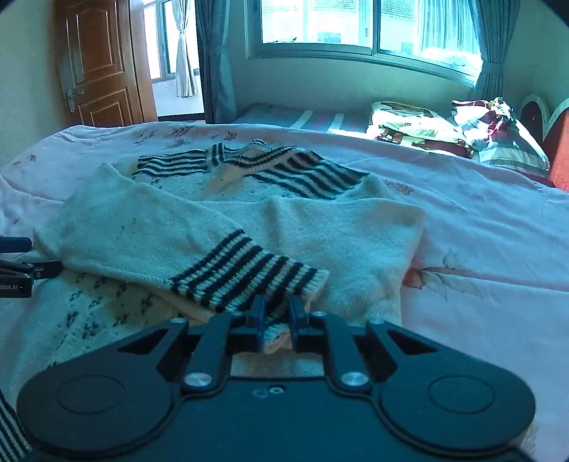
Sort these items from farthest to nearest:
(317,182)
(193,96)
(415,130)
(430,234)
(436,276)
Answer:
(193,96) → (415,130) → (317,182) → (430,234) → (436,276)

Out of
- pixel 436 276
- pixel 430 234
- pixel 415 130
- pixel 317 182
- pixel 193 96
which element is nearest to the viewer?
pixel 436 276

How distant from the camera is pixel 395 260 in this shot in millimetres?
184

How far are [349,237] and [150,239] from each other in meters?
0.169

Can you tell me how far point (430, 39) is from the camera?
51.47 inches

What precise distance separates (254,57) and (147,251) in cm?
194.3

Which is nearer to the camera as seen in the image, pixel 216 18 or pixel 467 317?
pixel 467 317

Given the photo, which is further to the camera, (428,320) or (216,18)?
(216,18)

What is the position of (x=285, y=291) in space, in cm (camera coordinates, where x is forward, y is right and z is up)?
(16.6, 0.5, -3.2)

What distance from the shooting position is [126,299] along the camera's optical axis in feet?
0.569

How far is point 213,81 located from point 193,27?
7.694 ft

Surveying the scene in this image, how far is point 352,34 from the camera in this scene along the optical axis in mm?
1392

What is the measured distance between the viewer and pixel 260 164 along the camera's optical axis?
1.053 feet

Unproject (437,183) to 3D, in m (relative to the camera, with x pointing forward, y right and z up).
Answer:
(0.309, 0.218, 0.080)

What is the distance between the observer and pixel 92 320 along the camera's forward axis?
0.509 feet

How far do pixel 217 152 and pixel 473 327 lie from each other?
36.6 cm

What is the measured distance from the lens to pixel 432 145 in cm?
100.6

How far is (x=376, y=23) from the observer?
121.7cm

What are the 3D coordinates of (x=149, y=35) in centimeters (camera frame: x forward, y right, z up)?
(270.6, -193.0, 309.5)

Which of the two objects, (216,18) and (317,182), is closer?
(317,182)

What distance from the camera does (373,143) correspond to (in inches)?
14.75

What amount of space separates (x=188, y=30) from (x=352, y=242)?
4.140 meters

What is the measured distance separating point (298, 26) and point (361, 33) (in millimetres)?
467
